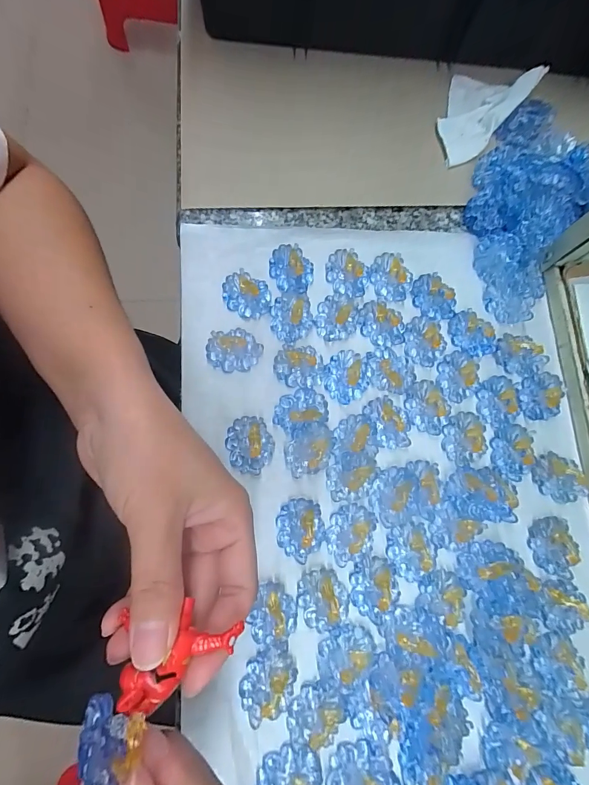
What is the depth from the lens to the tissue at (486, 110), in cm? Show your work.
Edge pixels: (538, 66), (455, 166)
Actual span across the line of sight: about 10.5 cm
Span in the image = sqrt((538 - 455)^2 + (166 - 66)^2) = 130 px
Focal length: about 360 px
Depth = focal length * actual span / span in the image = 360 * 10.5 / 130 = 29.1 cm
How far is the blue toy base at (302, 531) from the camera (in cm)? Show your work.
Edge pixels: (299, 498), (300, 564)
Actual span across the line of sight: about 4.2 cm
Span in the image = sqrt((300 - 299)^2 + (564 - 498)^2) = 66 px
Depth = focal length * actual span / span in the image = 360 * 4.2 / 66 = 22.9 cm
